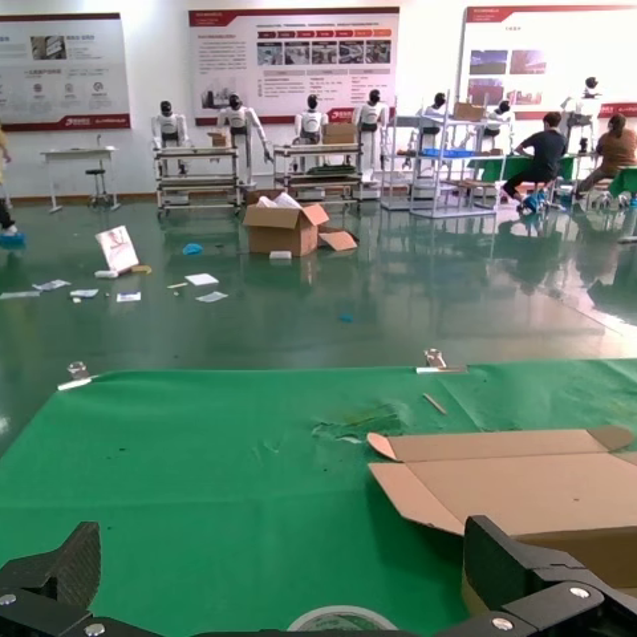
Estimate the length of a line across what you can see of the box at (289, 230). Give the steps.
True size ≈ 57.3 cm
Opposite edges: (248, 230), (317, 230)
Apparent size = 317 − 248 = 69 px
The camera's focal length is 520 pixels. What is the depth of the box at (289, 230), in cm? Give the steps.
Distance = focal length × true size ÷ apparent size = 520 × 57.3 ÷ 69 = 431.8 cm
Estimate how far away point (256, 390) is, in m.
0.77
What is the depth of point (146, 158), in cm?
598.2
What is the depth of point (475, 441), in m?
0.61
